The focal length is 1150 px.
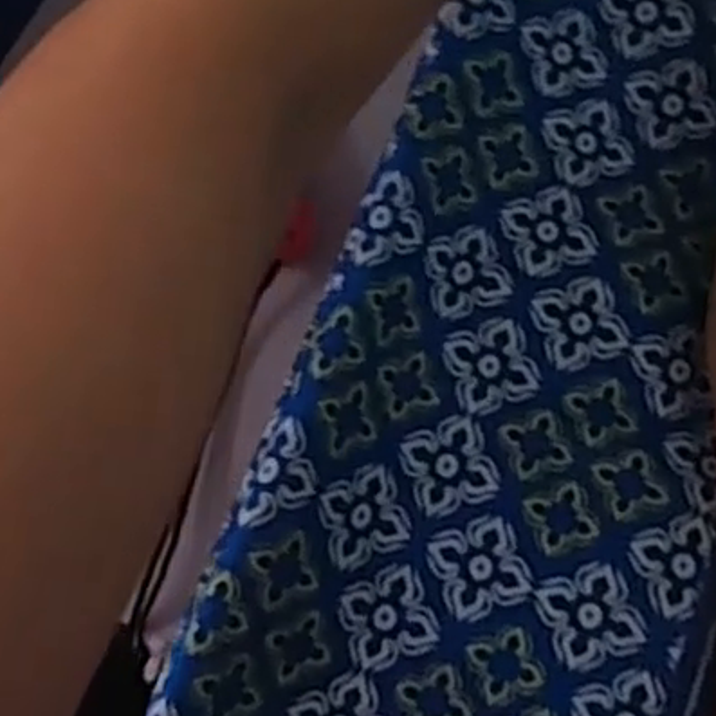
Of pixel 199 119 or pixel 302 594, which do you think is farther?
pixel 302 594

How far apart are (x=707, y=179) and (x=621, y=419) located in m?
0.086

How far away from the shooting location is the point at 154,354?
0.677 ft

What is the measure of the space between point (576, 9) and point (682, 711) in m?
0.221

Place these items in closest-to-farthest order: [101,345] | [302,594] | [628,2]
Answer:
[101,345], [302,594], [628,2]

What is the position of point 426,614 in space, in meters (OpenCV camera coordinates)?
(0.020, 0.076, 0.351)

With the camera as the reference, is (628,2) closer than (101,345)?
No

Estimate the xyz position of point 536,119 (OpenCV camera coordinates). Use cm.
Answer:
(5.8, -7.8, 37.1)

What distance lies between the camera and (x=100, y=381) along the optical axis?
0.656 feet

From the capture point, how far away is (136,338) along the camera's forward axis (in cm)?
20.3

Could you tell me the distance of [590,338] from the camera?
1.197 feet

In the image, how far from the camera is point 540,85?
37.0cm

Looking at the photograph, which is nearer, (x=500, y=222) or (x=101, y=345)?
(x=101, y=345)

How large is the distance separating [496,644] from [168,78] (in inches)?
8.42

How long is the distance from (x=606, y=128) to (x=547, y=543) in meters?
0.135

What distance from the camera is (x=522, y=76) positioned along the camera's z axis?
0.368 m

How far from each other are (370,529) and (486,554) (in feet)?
0.121

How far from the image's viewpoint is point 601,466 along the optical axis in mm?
359

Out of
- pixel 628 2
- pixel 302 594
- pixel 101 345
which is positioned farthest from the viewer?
pixel 628 2

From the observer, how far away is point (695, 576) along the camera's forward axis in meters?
0.348

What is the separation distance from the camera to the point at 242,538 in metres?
0.326

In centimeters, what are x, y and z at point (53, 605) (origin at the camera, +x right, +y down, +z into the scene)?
(-5.0, 4.0, 19.2)

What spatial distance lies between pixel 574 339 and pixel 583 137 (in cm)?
6.7
